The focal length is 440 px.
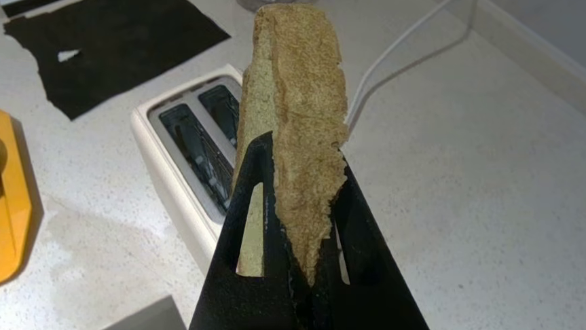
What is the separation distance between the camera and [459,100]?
63.6 centimetres

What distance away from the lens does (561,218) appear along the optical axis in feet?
1.763

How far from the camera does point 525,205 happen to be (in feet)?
1.787

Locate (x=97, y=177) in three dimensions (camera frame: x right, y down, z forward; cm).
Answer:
(-25.3, 1.6, 54.6)

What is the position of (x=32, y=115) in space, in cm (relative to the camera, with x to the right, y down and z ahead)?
(-37.5, -7.2, 59.9)

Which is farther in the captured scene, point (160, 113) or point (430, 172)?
point (430, 172)

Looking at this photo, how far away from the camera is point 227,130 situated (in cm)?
38.8

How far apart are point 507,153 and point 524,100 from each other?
0.336 ft

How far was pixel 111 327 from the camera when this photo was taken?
0.446 m

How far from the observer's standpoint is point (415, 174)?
0.565 meters

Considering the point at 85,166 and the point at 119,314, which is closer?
the point at 119,314

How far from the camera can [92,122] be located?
59.6cm

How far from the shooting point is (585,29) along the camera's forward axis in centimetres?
59.3

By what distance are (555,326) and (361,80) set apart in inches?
14.88

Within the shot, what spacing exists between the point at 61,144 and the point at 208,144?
0.311 metres

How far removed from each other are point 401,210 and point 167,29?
1.531 ft

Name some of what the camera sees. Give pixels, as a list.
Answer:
- bread [297, 127]

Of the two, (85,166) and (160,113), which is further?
(85,166)
